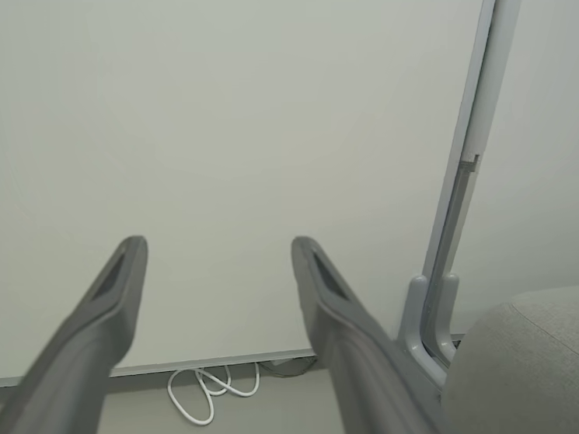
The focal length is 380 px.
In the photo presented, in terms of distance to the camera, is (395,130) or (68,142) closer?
(68,142)

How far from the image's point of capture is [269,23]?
0.60 meters

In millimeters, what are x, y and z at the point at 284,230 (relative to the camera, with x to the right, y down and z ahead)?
(-9, 25, 726)

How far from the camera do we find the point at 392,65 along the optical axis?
0.69 metres

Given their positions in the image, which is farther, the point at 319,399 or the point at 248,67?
the point at 319,399

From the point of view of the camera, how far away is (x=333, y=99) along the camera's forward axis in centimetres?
67.5

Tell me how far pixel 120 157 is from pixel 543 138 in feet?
2.74

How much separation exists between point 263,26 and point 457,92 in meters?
0.39

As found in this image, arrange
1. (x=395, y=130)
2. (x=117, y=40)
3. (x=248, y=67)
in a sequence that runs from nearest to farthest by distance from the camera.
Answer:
1. (x=117, y=40)
2. (x=248, y=67)
3. (x=395, y=130)

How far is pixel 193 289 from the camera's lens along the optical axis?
70.6cm

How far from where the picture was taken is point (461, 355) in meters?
0.64

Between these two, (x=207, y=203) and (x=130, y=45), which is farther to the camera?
(x=207, y=203)

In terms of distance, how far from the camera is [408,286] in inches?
34.38

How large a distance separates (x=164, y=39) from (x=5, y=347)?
61.2 cm

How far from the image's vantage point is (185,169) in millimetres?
627

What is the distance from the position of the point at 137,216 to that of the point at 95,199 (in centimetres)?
7.4

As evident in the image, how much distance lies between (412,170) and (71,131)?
0.62 m

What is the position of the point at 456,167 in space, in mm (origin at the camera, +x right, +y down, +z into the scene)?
(329, -99, 808)

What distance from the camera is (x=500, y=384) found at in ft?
1.83

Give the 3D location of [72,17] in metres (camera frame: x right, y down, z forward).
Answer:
(-0.308, -0.288, 0.502)

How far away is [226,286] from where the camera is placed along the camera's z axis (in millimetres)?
726

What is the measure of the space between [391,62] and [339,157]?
182mm

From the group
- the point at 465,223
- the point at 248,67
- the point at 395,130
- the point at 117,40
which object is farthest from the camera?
the point at 465,223
